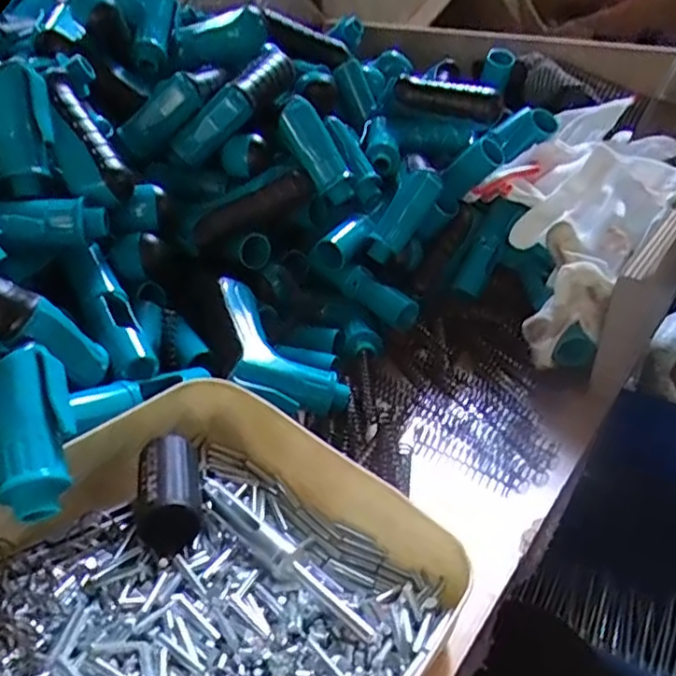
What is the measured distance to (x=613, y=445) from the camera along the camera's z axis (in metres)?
0.712

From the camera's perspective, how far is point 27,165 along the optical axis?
42.0cm

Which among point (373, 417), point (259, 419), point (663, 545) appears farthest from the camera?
point (663, 545)

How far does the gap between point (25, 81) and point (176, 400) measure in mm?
229

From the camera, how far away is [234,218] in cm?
50.2

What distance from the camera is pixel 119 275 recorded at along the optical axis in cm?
45.5

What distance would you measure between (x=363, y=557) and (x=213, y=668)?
4.39 inches

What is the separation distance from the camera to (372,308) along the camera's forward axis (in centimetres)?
53.2

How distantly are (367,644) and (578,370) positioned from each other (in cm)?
27.7

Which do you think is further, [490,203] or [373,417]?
[490,203]

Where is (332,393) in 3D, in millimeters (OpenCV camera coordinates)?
(-4, 38, 438)

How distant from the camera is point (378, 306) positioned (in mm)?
528

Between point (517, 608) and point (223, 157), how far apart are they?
1.392ft

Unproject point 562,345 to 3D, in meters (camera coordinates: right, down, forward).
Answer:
(0.169, 0.006, 0.478)

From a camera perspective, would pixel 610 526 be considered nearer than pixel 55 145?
No

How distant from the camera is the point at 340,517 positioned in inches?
14.46

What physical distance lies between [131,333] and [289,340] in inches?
5.48

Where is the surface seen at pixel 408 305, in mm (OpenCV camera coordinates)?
(57, -26, 513)

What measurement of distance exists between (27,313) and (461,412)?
0.300 metres

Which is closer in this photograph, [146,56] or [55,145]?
[55,145]

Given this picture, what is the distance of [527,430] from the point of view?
453mm

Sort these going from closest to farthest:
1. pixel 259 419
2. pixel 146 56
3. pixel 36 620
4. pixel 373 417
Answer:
pixel 36 620, pixel 259 419, pixel 373 417, pixel 146 56

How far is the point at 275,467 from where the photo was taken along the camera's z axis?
39.6 cm
